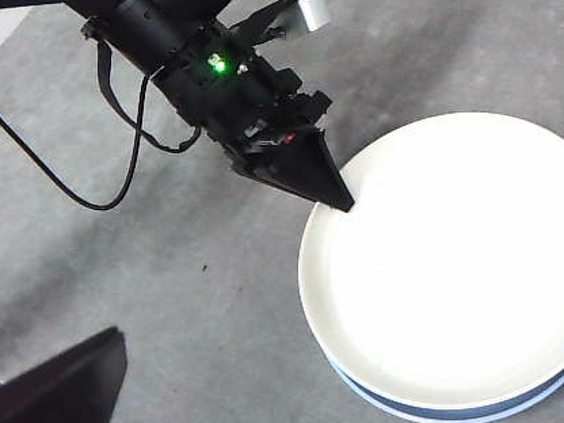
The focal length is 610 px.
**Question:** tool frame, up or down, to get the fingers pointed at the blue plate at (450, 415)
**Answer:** Down

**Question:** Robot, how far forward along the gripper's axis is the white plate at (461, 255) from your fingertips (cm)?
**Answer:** Approximately 26.3 cm

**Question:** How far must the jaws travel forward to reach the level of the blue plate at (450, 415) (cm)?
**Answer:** Approximately 18.3 cm

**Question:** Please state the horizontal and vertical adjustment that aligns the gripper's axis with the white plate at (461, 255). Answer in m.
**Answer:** 0.074 m right, 0.111 m down

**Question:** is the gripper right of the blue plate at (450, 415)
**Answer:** No

